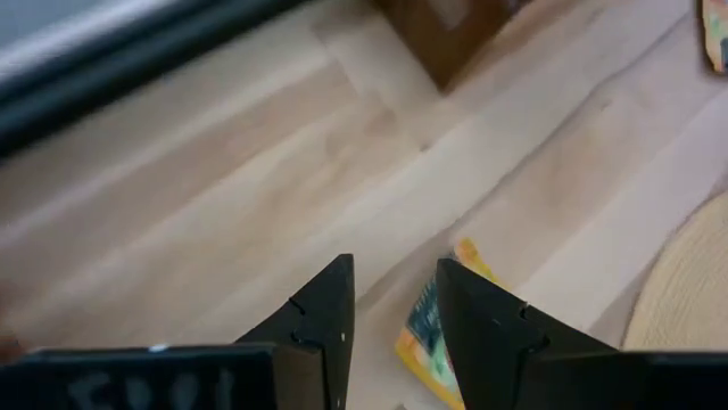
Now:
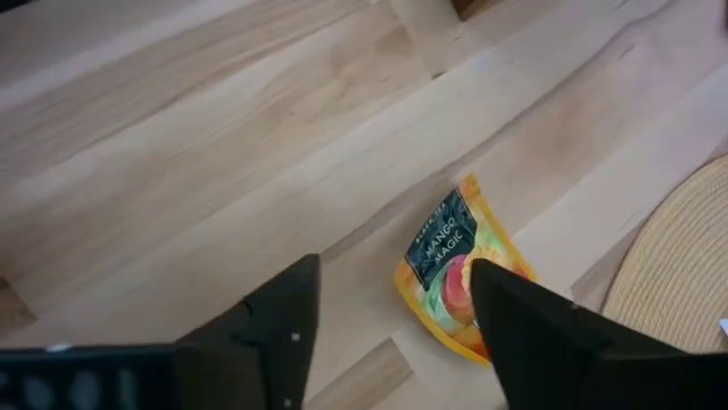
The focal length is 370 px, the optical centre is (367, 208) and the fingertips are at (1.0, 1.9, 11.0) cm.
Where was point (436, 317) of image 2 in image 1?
[443, 382]
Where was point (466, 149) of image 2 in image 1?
[460, 213]
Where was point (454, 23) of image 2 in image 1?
[436, 100]
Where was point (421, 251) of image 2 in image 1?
[421, 318]
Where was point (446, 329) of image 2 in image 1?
[452, 392]
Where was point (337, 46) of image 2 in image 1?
[329, 135]
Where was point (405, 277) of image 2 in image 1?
[408, 345]
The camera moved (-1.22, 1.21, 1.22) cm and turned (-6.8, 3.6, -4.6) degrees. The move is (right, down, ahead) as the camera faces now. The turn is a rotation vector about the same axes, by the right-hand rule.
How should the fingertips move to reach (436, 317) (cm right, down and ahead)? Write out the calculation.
In image 1: (443, 382)
Lens distortion: small
Without the rotation = (443, 382) rotated by (6.8, -3.6, 4.6) degrees = (404, 334)
Shift in x = 404 - 436 = -32 px
Pixels from centre = 404 - 367 = 37 px
Depth = (focal length * move right - pixels from centre * move ahead) / shift = (370 * (-1.22) - 37 * 1.22) / (-32) = (-451.4 - 45.14) / (-32) = -496.54 / (-32) = 15.5 cm
Right of the camera = (x - centre x) * depth / focal length = (436 - 367) * 15.5 / 370 = 2.9 cm
Down from the camera = (y - centre y) * depth / focal length = (317 - 208) * 15.5 / 370 = 4.6 cm
Offset = (right, down, depth) - fingertips = (2.9, 4.6, 15.5) - (1.0, 1.9, 11.0) = (1.9, 2.7, 4.5) cm
Would the fingertips close on that exact spot? no
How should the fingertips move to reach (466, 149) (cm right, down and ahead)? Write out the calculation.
In image 1: (460, 213)
Lens distortion: small
Without the rotation = (460, 213) rotated by (6.8, -3.6, 4.6) degrees = (437, 176)
Shift in x = 437 - 466 = -29 px
Pixels from centre = 437 - 367 = 70 px
Depth = (focal length * move right - pixels from centre * move ahead) / shift = (370 * (-1.22) - 70 * 1.22) / (-29) = (-451.4 - 85.4) / (-29) = -536.8 / (-29) = 18.5 cm
Right of the camera = (x - centre x) * depth / focal length = (466 - 367) * 18.5 / 370 = 5.0 cm
Down from the camera = (y - centre y) * depth / focal length = (149 - 208) * 18.5 / 370 = -3.0 cm
Offset = (right, down, depth) - fingertips = (5.0, -3.0, 18.5) - (1.0, 1.9, 11.0) = (4.0, -4.9, 7.5) cm
Would the fingertips close on that exact spot? no
